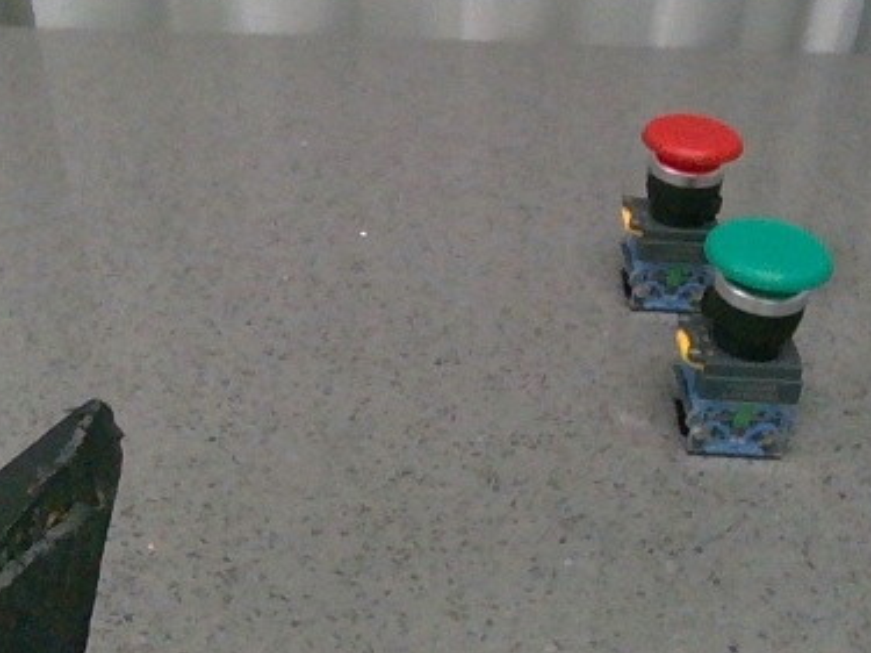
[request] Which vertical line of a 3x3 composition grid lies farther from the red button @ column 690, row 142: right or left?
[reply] left
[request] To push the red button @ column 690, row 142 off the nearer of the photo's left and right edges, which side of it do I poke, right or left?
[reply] left
